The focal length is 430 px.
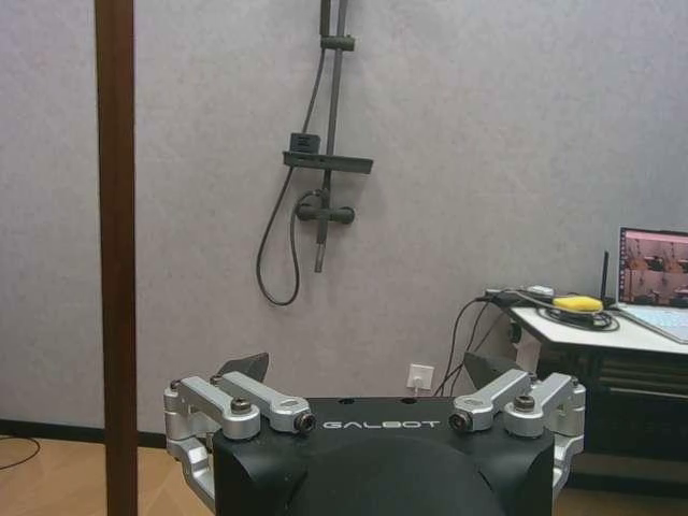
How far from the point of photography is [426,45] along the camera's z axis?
1330mm

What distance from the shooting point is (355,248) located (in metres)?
1.445

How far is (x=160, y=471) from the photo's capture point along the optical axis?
57.71 inches

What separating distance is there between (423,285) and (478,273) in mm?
194

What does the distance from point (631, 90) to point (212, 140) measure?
135.8 cm

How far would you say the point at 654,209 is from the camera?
4.607ft

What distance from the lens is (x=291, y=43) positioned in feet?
4.382

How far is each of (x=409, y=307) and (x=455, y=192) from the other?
16.54 inches

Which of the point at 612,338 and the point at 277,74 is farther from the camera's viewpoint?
the point at 277,74

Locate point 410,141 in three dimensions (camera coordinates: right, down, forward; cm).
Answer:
(20.9, -40.0, 138.2)

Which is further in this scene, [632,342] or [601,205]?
[601,205]

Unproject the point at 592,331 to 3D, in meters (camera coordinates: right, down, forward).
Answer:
(0.607, 0.166, 1.039)

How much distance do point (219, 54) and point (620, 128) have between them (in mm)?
1312

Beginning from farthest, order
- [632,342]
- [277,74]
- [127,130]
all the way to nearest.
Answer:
[277,74], [632,342], [127,130]

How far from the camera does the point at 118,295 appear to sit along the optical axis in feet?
2.150

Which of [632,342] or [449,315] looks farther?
[449,315]

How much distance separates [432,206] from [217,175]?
723 mm

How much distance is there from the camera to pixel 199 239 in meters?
1.448

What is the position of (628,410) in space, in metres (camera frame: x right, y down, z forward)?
(0.882, 0.456, 1.317)

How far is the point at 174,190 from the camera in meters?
1.422

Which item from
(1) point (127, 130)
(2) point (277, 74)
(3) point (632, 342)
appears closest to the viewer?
(1) point (127, 130)

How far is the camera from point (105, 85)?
1.941ft

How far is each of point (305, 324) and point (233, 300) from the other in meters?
0.265
